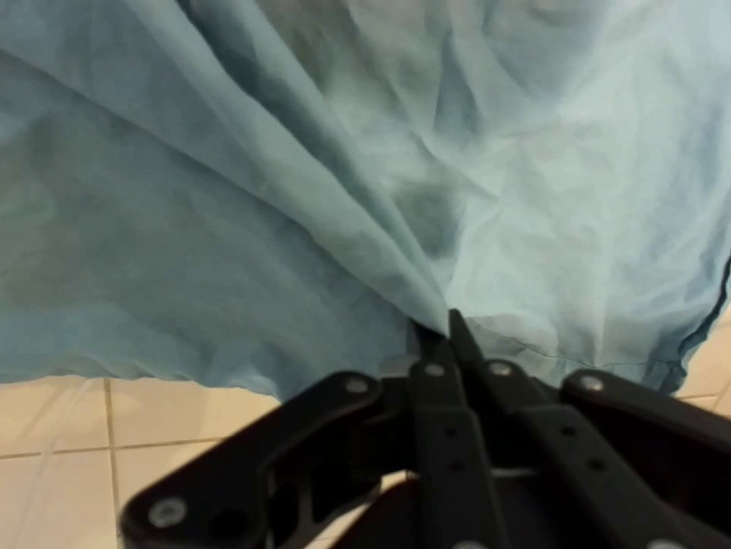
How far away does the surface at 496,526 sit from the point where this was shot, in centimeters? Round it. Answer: Approx. 7 cm
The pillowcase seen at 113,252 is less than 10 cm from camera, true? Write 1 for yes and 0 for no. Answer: 0
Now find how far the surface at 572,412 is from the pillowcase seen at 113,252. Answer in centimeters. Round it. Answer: Approx. 18 cm
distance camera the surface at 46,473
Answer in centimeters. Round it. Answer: Approx. 29 cm
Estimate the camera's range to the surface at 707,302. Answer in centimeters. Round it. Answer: Approx. 32 cm
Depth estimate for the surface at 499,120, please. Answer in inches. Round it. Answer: Approx. 9 in
